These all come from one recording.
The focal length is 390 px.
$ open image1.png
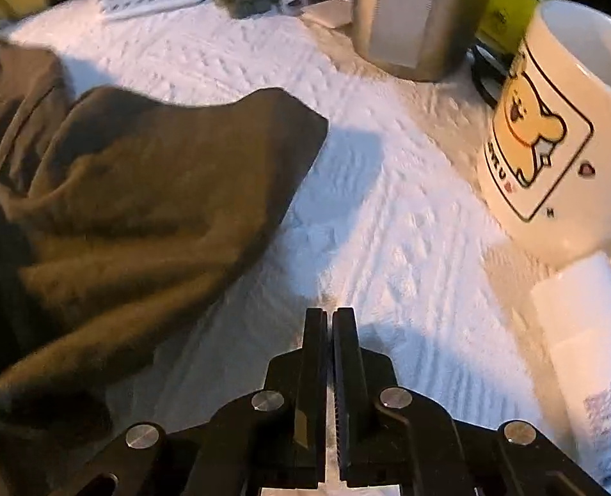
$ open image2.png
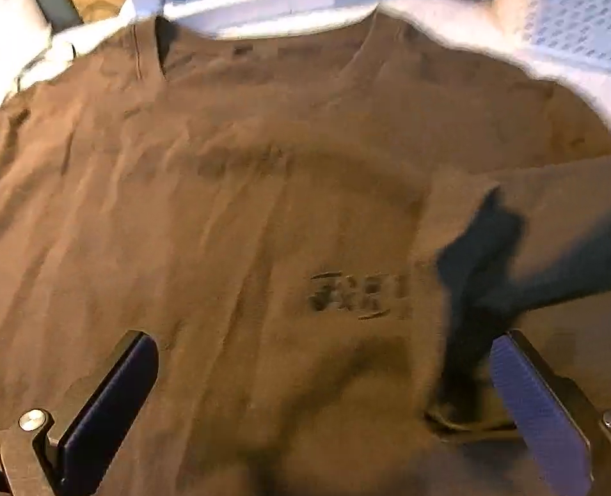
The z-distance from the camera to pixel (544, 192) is 124 mm.
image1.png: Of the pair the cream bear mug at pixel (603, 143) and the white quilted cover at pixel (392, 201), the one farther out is the white quilted cover.
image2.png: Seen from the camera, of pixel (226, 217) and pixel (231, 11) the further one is pixel (231, 11).
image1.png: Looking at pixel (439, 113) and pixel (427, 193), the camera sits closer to pixel (427, 193).
